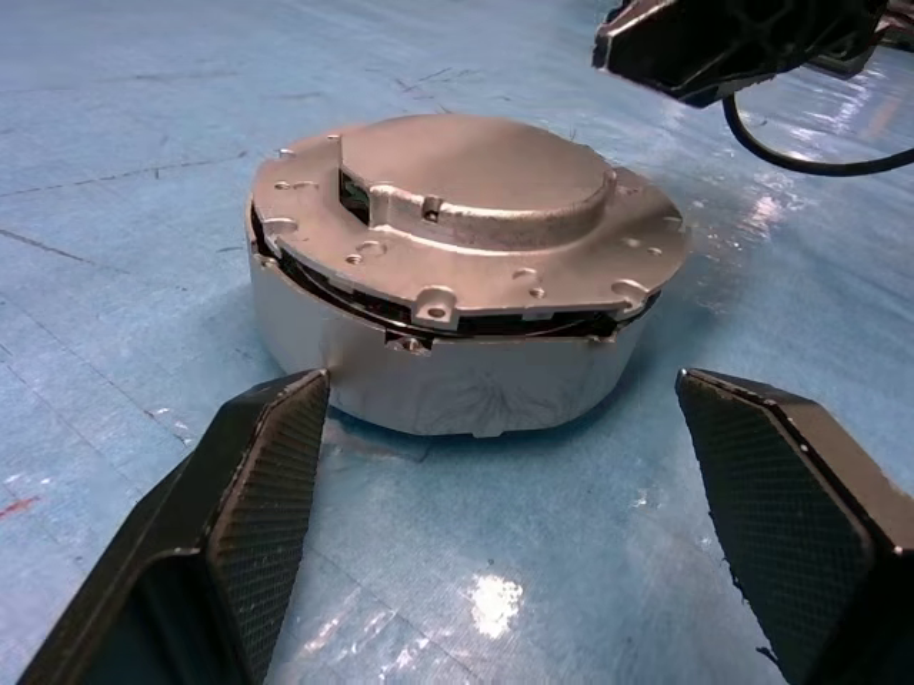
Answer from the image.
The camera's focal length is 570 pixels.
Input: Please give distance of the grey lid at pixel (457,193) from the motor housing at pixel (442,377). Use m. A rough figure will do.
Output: Approximately 0.03 meters
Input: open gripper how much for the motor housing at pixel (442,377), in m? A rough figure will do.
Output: Approximately 0.08 meters
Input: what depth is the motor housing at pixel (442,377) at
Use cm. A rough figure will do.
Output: Approximately 10 centimeters
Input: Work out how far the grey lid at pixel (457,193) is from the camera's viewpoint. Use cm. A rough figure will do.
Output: Approximately 10 centimeters
